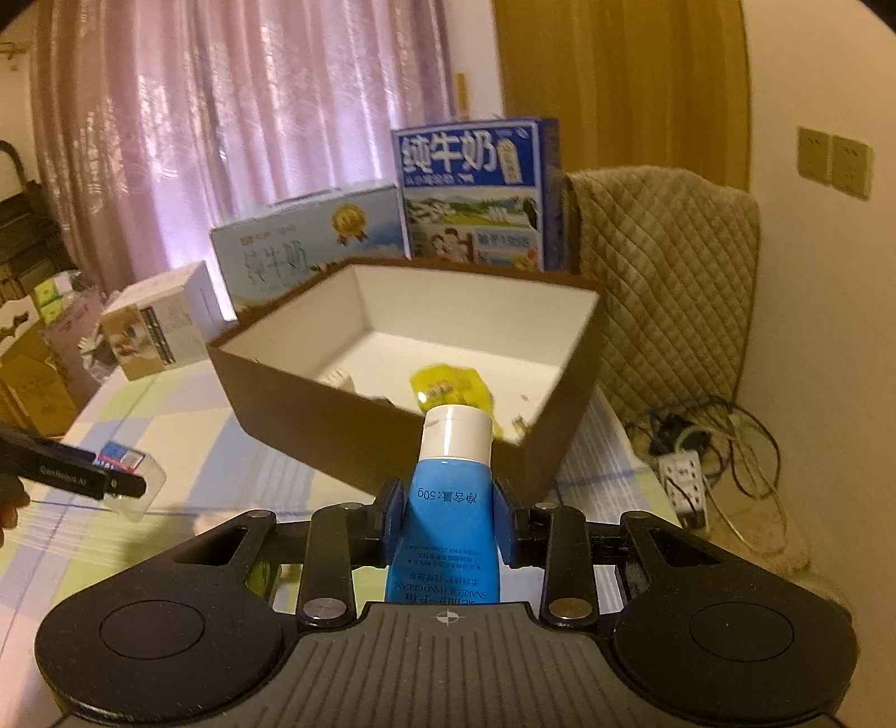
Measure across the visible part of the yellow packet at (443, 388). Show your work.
Physical size ≈ 9.2 cm
Edge pixels: (410, 377), (494, 406)
Apparent size = √((494 − 410)² + (406 − 377)²) = 89 px
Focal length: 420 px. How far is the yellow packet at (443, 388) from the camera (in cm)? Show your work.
Distance = focal length × physical size / apparent size = 420 × 9.2 / 89 = 43.4 cm
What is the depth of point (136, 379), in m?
0.582
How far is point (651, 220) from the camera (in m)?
0.606
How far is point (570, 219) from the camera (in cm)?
60.3
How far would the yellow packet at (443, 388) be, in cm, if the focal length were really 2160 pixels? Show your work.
Distance = focal length × physical size / apparent size = 2160 × 9.2 / 89 = 223.3 cm
